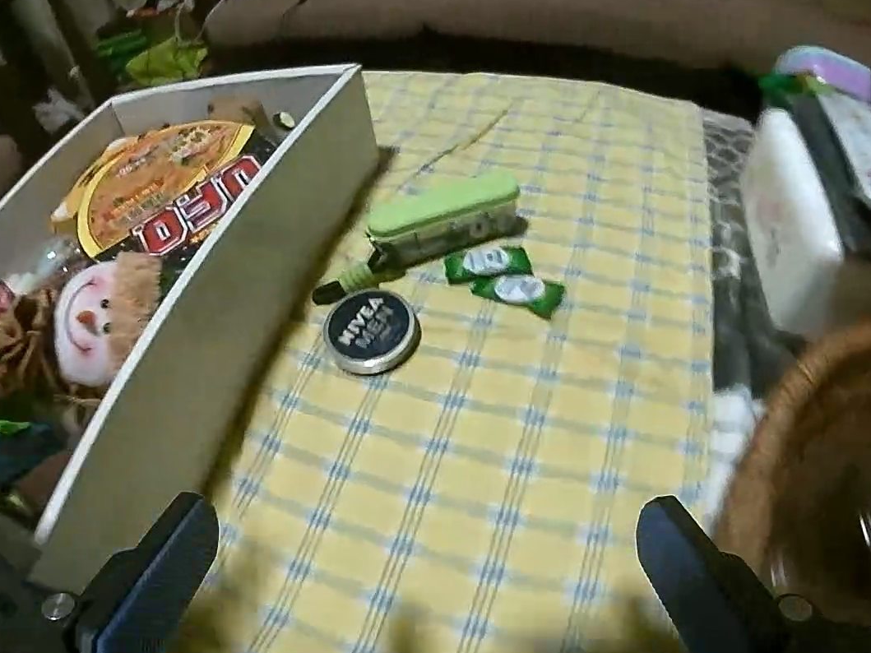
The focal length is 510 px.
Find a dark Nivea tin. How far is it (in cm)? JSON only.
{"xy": [372, 336], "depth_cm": 30.7}
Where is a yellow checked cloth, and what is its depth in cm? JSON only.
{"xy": [510, 447], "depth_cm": 26.9}
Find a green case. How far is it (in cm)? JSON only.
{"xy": [440, 208], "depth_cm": 32.6}
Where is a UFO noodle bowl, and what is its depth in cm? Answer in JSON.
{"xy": [165, 194], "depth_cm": 31.6}
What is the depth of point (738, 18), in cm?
69.3
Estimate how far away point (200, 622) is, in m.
0.228
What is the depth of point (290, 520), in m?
0.260
